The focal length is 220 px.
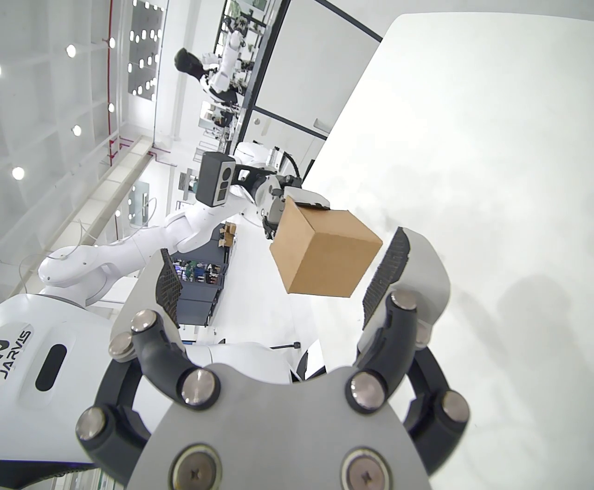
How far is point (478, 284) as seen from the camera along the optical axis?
0.788 ft

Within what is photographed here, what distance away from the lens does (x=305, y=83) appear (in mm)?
761

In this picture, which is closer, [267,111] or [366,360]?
[366,360]

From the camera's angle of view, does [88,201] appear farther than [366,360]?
Yes

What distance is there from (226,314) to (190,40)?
6299 mm

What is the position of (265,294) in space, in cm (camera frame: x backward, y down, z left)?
(-251.2, 66.5, 28.6)

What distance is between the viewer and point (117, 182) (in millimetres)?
5480

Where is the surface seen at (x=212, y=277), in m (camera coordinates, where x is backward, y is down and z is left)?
(-4.355, 0.821, 1.537)

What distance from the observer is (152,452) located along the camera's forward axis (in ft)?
0.142

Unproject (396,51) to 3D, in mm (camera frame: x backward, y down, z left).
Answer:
(-450, -395, -227)

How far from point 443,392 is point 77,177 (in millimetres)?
6757

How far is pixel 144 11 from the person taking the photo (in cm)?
460.7

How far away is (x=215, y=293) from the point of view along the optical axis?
4353 mm

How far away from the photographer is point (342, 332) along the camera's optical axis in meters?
0.428

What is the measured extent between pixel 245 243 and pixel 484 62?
368.9 cm

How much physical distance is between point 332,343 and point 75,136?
21.284ft

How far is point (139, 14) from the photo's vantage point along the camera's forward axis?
4.614 meters

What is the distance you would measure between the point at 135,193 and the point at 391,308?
23.689ft

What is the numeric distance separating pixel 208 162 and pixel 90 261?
0.415 m

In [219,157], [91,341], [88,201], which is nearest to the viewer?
[219,157]

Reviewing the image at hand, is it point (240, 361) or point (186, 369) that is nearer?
point (186, 369)

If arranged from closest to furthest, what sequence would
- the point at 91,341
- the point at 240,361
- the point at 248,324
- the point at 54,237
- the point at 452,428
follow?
the point at 452,428 → the point at 91,341 → the point at 240,361 → the point at 248,324 → the point at 54,237

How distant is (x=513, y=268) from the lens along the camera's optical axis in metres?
0.212
